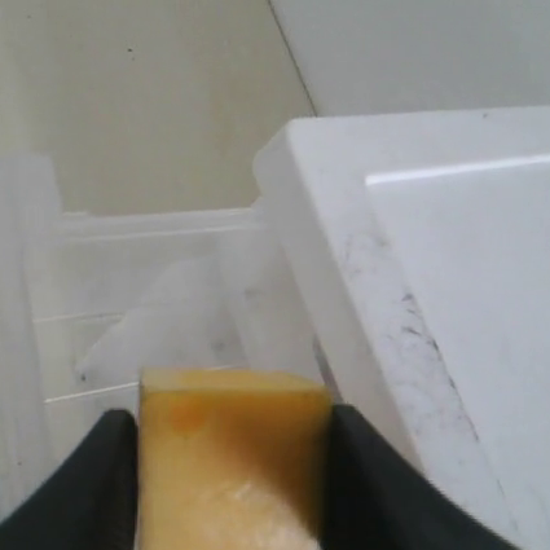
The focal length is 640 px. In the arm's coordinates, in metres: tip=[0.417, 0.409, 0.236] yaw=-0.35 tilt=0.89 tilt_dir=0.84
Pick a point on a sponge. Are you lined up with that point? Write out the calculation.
Sponge: pixel (229, 505)
Going straight down, the gripper lands at: (227, 451)
Gap right in the picture ≈ -0.003 m
Gap up in the picture ≈ -0.011 m
Picture right, in the arm's axes = (cos(yaw), sin(yaw)) = (cos(-0.35), sin(-0.35)) = (0.939, -0.343)
Picture up, in the arm's axes = (-sin(yaw), cos(yaw)) = (0.343, 0.939)
Move = gap right × picture right + gap up × picture up = -0.003 × (0.939, -0.343) + (-0.011) × (0.343, 0.939) = (-0.007, -0.009) m
Target = tip + move = (0.417, 0.409) + (-0.007, -0.009) = (0.410, 0.400) m
Length of the move = √((-0.007)² + (-0.009)²) = 0.011 m
Lined up (within 0.02 m)? 0.011 < 0.02, so yes
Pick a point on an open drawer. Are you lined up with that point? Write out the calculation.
Open drawer: pixel (143, 311)
Going straight down, the gripper lands at: (227, 451)
Gap right in the picture ≈ 0.053 m (as if seen from straight overhead; perspective puts the point's pixel left of the landing spot)
Gap up in the picture ≈ 0.128 m
Picture right, in the arm's axes = (cos(yaw), sin(yaw)) = (cos(-0.35), sin(-0.35)) = (0.939, -0.343)
Picture up, in the arm's axes = (-sin(yaw), cos(yaw)) = (0.343, 0.939)
Move = gap right × picture right + gap up × picture up = 0.053 × (0.939, -0.343) + 0.128 × (0.343, 0.939) = (0.094, 0.102) m
Target = tip + move = (0.417, 0.409) + (0.094, 0.102) = (0.511, 0.511) m
Length of the move = √(0.094² + 0.102²) = 0.139 m
Lined up (within 0.02 m)? 0.139 ≥ 0.02, so no
